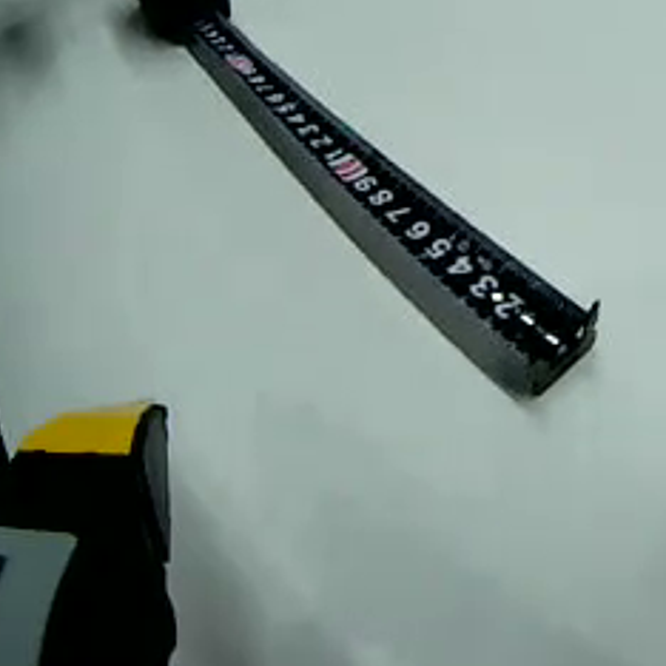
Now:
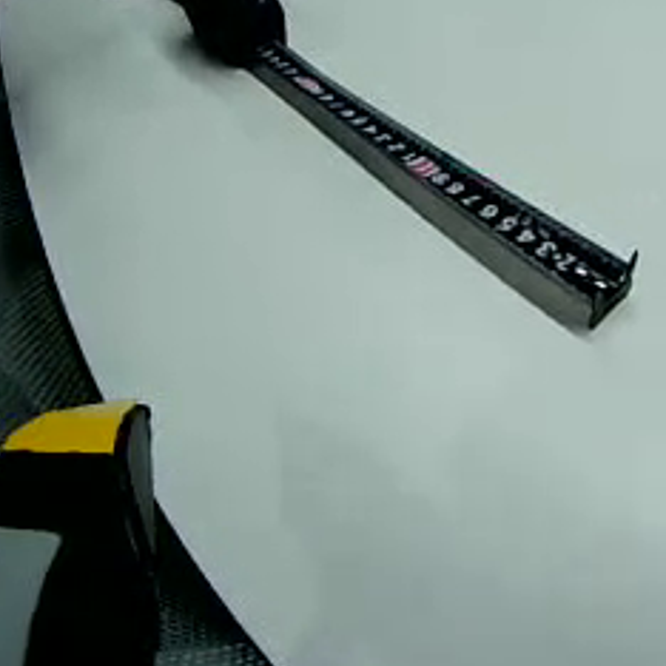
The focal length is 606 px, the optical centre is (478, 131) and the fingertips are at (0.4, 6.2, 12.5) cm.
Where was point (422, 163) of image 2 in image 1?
[347, 163]
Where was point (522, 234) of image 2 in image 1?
[456, 264]
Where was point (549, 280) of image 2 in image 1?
[485, 330]
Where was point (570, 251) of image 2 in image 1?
[515, 291]
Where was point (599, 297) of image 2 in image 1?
[549, 357]
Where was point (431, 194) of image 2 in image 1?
[354, 204]
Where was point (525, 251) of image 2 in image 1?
[455, 289]
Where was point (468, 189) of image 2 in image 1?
[397, 199]
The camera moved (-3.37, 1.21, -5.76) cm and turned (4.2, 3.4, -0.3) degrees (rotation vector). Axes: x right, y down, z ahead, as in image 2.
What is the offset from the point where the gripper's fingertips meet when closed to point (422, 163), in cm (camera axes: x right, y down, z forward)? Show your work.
Match in image 1: (347, 163)
Lens distortion: small
Without the rotation = (347, 163) rotated by (-4.2, -3.4, 0.3) degrees = (308, 208)
Parallax in x = 308 − 422 = -114 px
Pixels from centre = 308 − 478 = -170 px
Depth = (focal length × move right − pixels from centre × move ahead) ÷ parallax = (606 × (-3.37) − (-170) × (-5.76)) ÷ (-114) = (-2042.22 − 979.2) ÷ (-114) = -3021.42 ÷ (-114) = 26.5 cm
Right of the camera = (x − centre x) × depth ÷ focal length = (422 − 478) × 26.5 ÷ 606 = -2.4 cm
Down from the camera = (y − centre y) × depth ÷ focal length = (163 − 131) × 26.5 ÷ 606 = 1.4 cm
Offset = (right, down, depth) − fingertips = (-2.4, 1.4, 26.5) − (0.4, 6.2, 12.5) = (-2.8, -4.8, 14.0) cm
Between the fingers? no
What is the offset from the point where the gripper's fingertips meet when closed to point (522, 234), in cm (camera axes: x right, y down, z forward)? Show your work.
Match in image 1: (456, 264)
Lens distortion: small
Without the rotation = (456, 264) rotated by (-4.2, -3.4, 0.3) degrees = (418, 312)
Parallax in x = 418 − 522 = -104 px
Pixels from centre = 418 − 478 = -60 px
Depth = (focal length × move right − pixels from centre × move ahead) ÷ parallax = (606 × (-3.37) − (-60) × (-5.76)) ÷ (-104) = (-2042.22 − 345.6) ÷ (-104) = -2387.82 ÷ (-104) = 23.0 cm
Right of the camera = (x − centre x) × depth ÷ focal length = (522 − 478) × 23.0 ÷ 606 = 1.7 cm
Down from the camera = (y − centre y) × depth ÷ focal length = (234 − 131) × 23.0 ÷ 606 = 3.9 cm
Offset = (right, down, depth) − fingertips = (1.7, 3.9, 23.0) − (0.4, 6.2, 12.5) = (1.3, -2.3, 10.5) cm
Between the fingers? no
